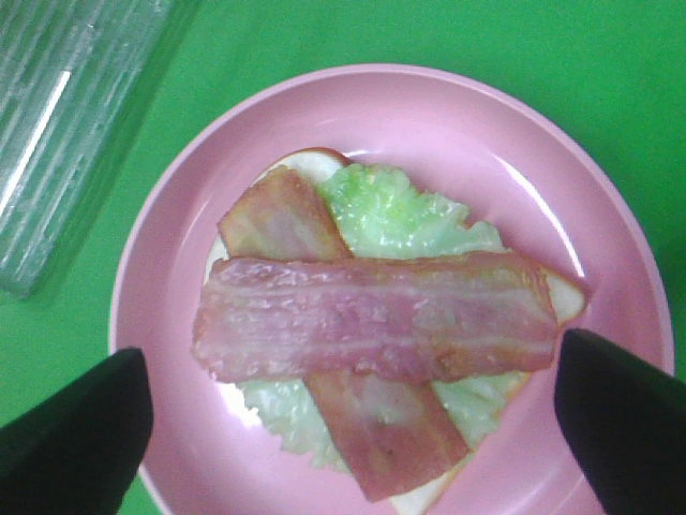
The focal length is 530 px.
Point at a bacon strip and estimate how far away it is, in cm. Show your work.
Location: (448, 317)
Endpoints: (197, 324), (553, 313)
Span in the image = sqrt((553 - 197)^2 + (324 - 313)^2) = 356 px
True span: about 13.3 cm
Distance from the camera = focal length * true span / span in the image = 530 * 13.3 / 356 = 19.8 cm
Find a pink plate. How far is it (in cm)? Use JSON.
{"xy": [470, 144], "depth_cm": 20.8}
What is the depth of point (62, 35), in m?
0.271
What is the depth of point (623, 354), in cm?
10.5
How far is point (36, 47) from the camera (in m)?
0.275
